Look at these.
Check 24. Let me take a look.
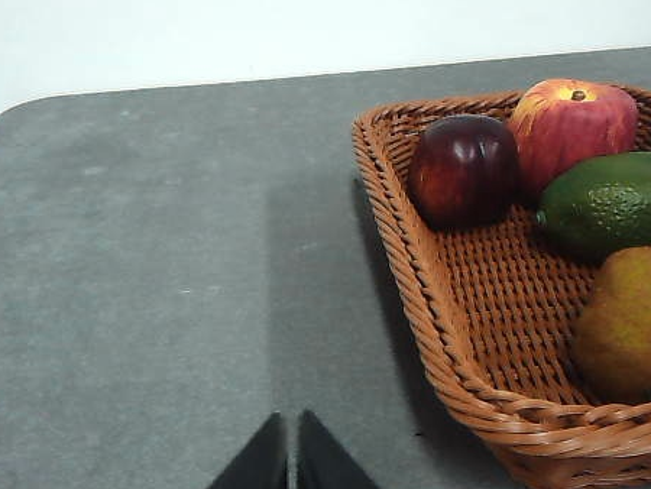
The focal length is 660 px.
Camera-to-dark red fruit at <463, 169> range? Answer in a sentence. The camera sees the dark red fruit at <463, 169> at a depth of 35.4 cm.
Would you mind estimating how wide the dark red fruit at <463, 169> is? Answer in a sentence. The width of the dark red fruit at <463, 169> is 6.2 cm.
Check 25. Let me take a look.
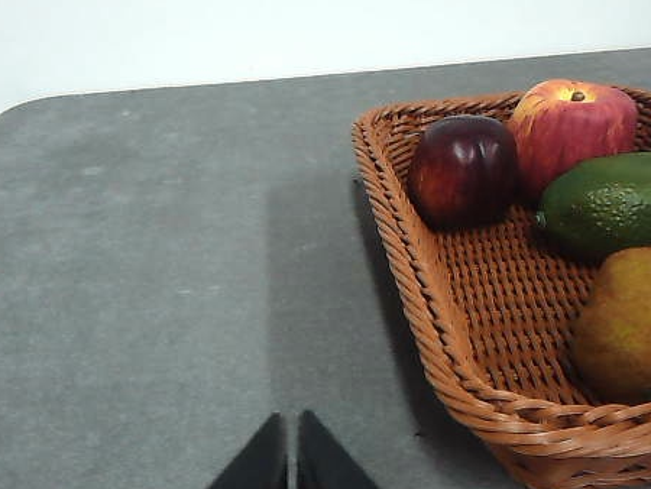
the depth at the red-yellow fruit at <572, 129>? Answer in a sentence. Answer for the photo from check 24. Looking through the camera, the red-yellow fruit at <572, 129> is about 35.7 cm away.
